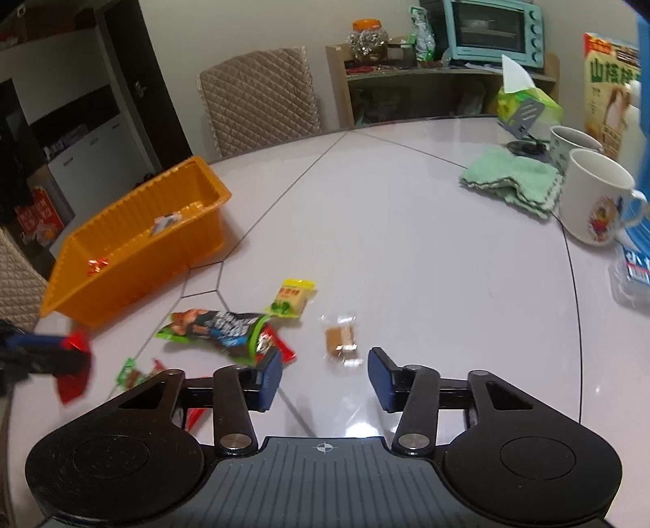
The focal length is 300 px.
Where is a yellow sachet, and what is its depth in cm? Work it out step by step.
Pixel: (291, 299)
Endpoints: (278, 290), (305, 305)
Size in pixels = sqrt((305 - 278)**2 + (305 - 290)**2) = 31 px
True size ~ 2.7 cm
Depth = focal length * true size / size in pixels = 300 * 2.7 / 31 = 26.1 cm
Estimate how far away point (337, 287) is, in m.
0.270
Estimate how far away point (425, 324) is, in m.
0.226
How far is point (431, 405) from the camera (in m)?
0.071
